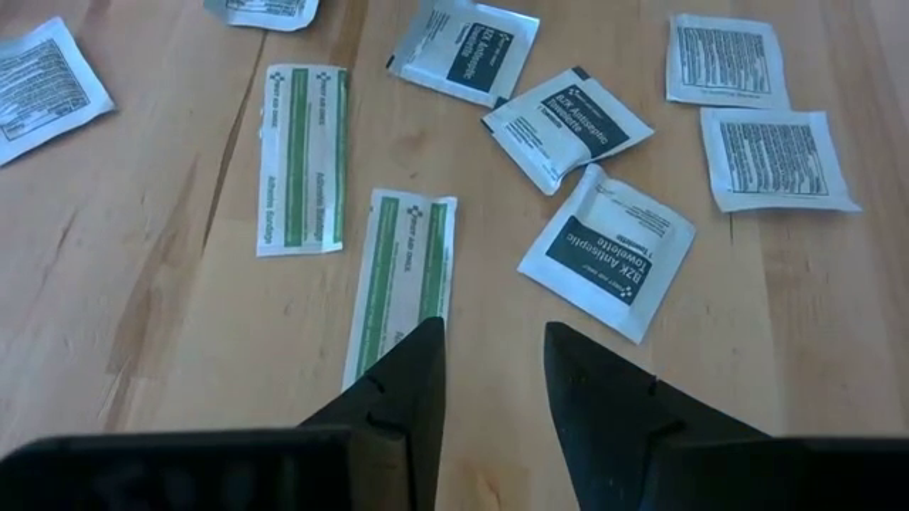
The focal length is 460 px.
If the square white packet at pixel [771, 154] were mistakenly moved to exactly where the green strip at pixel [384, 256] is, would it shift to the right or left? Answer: left
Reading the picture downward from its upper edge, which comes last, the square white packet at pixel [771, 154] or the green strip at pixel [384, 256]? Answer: the green strip
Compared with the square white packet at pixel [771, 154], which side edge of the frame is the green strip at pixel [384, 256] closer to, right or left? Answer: left
